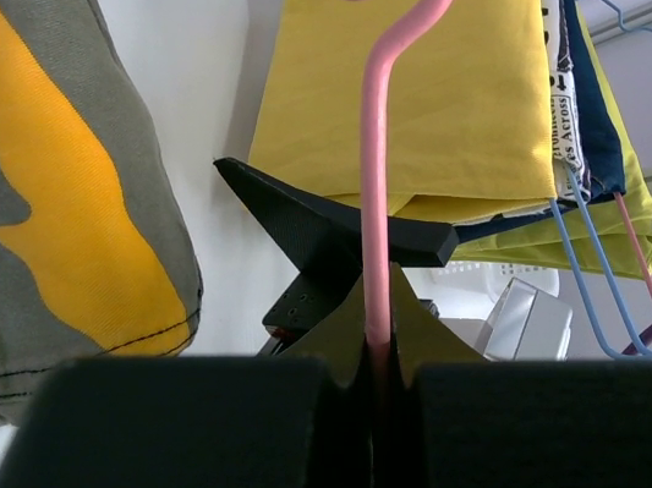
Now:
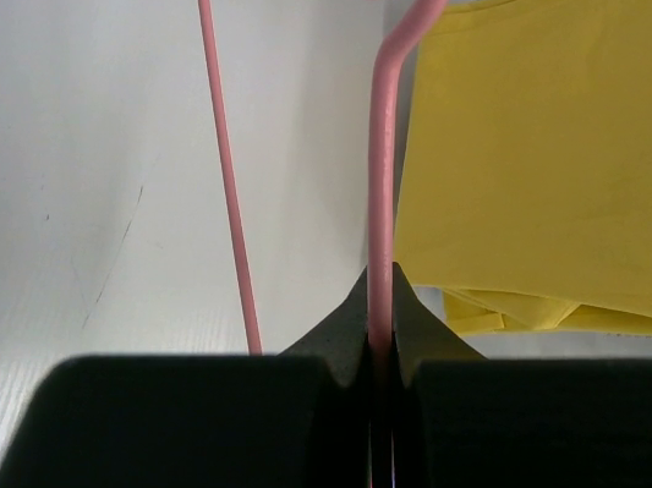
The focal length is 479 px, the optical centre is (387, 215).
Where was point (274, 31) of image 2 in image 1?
[100, 4]
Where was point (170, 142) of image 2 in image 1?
out of view
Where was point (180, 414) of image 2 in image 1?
on the gripper
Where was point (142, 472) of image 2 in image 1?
on the gripper
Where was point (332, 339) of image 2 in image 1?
on the gripper
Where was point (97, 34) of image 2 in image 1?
out of view
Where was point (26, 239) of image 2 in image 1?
out of view
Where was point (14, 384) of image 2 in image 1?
out of view
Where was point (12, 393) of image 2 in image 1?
out of view
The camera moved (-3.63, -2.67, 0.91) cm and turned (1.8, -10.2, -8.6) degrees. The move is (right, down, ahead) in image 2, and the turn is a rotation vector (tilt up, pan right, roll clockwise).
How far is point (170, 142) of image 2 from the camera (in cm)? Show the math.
Match in image 1: out of view, so can't triangulate
Depth ≈ 34.6 cm
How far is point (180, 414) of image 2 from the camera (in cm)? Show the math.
Match in image 1: it moves with the camera, so can't triangulate
Depth ≈ 3.2 cm
